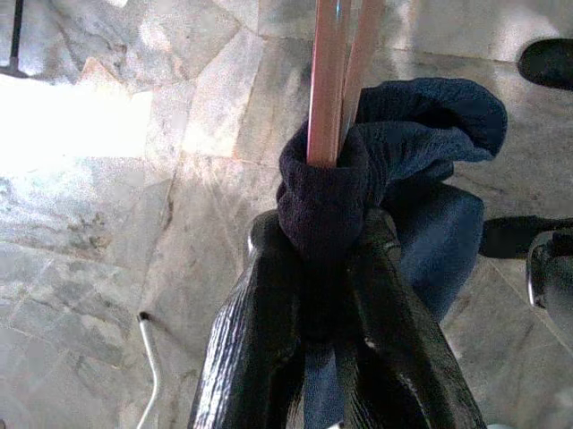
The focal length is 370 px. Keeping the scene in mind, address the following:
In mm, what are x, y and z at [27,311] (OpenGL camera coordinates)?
(-894, -330, -1223)

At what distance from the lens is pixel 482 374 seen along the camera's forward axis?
0.654 meters

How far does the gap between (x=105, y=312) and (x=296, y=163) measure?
117.2 cm

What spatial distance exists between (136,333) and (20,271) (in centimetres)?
55.0

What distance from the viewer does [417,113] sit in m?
0.118

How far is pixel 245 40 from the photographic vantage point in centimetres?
80.7

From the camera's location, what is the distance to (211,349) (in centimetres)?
6.0

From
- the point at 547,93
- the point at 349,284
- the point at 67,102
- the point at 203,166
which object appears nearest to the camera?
the point at 349,284

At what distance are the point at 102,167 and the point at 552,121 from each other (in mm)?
1052

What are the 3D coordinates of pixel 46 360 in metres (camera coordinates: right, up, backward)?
(-0.814, -0.488, -1.201)

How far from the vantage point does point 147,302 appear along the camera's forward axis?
98.7cm

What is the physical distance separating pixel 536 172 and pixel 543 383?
364 mm

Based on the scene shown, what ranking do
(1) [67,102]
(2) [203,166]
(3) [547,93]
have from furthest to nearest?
(1) [67,102]
(2) [203,166]
(3) [547,93]

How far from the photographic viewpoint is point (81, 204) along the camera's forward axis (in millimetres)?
1067

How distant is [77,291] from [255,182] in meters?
0.713

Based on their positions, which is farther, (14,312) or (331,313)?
(14,312)

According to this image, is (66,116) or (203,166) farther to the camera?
(66,116)

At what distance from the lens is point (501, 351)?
0.639m

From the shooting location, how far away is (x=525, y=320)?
2.042ft

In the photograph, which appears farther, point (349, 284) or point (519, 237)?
point (519, 237)

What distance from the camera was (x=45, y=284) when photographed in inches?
46.13

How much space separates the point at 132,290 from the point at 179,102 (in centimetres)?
53.3

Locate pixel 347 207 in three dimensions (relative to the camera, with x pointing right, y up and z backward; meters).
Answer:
(0.011, 0.001, -0.068)
